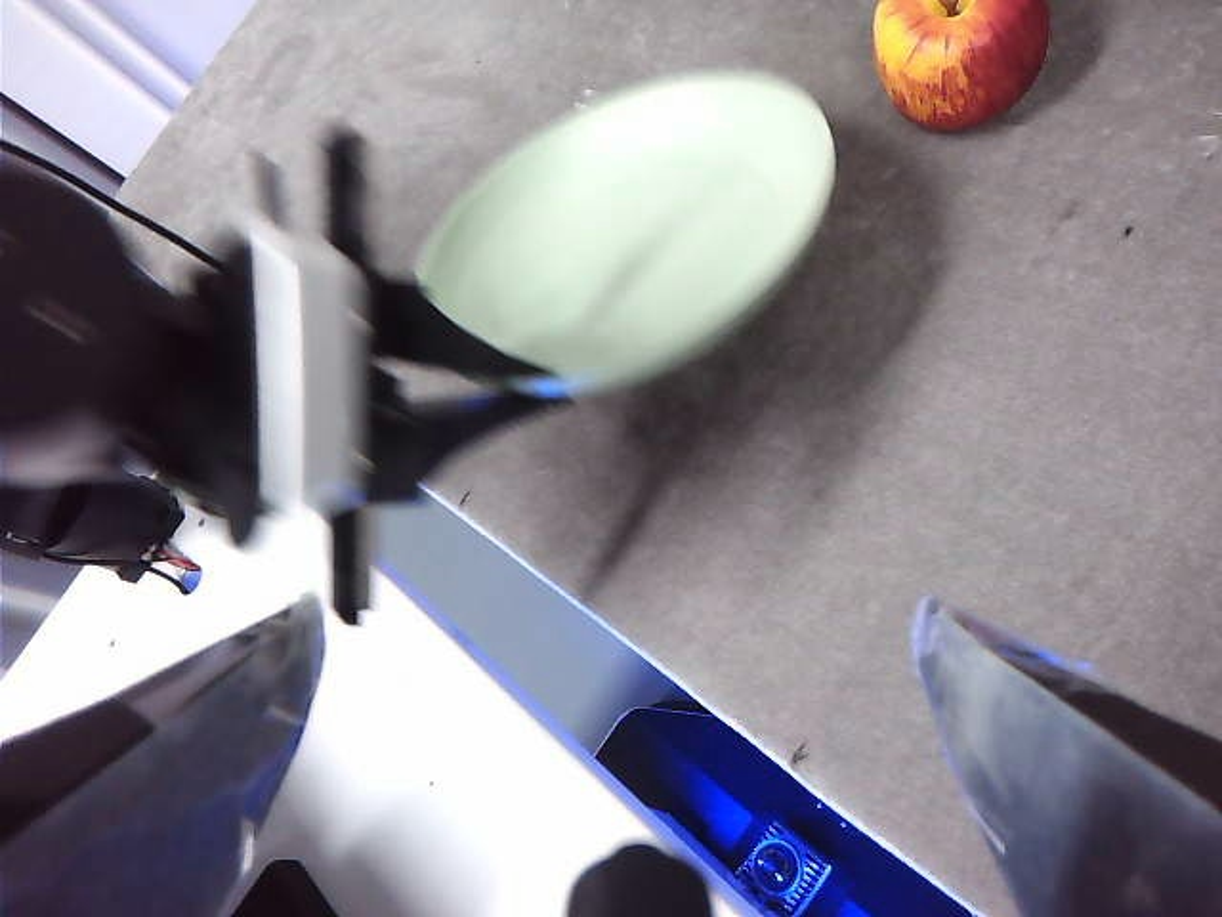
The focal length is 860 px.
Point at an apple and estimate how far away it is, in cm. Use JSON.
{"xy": [963, 52], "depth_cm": 35.1}
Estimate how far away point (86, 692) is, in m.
0.538
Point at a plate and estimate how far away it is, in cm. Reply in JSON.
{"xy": [631, 218], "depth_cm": 44.5}
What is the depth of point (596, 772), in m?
0.371
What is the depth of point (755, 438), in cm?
39.2
